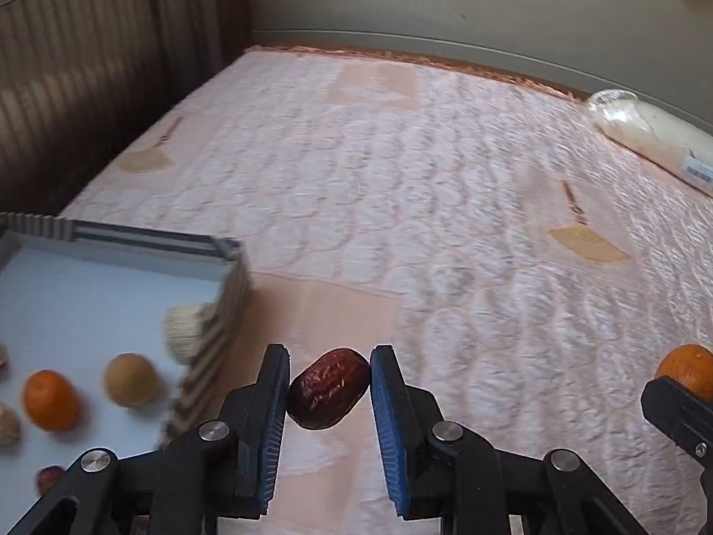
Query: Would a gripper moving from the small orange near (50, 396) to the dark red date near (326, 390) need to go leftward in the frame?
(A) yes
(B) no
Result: B
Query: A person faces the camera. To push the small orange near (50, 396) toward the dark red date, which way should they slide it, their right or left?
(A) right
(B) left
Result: B
